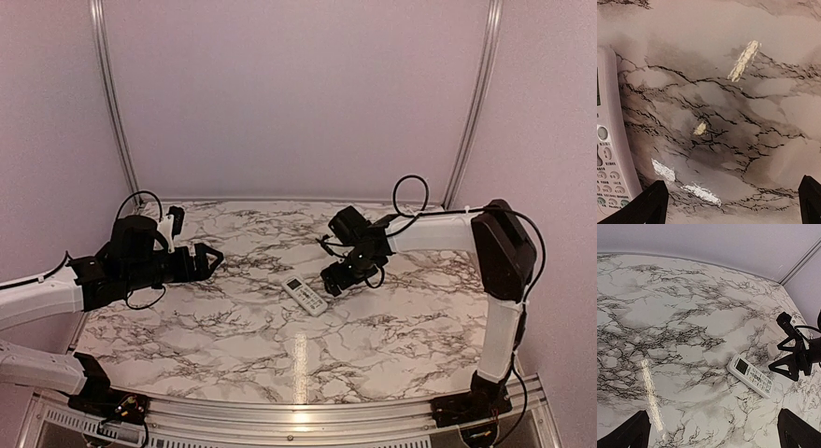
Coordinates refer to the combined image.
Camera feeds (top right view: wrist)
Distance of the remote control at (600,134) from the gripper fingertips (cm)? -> 9.4 centimeters
